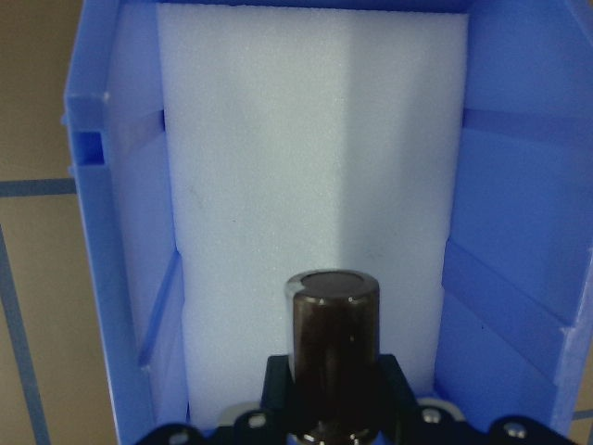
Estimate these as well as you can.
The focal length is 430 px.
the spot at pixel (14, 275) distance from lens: 27 centimeters.
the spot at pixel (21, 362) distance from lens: 29 centimeters.
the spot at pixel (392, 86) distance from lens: 27 centimeters.
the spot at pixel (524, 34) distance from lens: 22 centimeters.
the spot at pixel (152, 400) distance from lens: 18 centimeters.
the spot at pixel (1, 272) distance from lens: 27 centimeters.
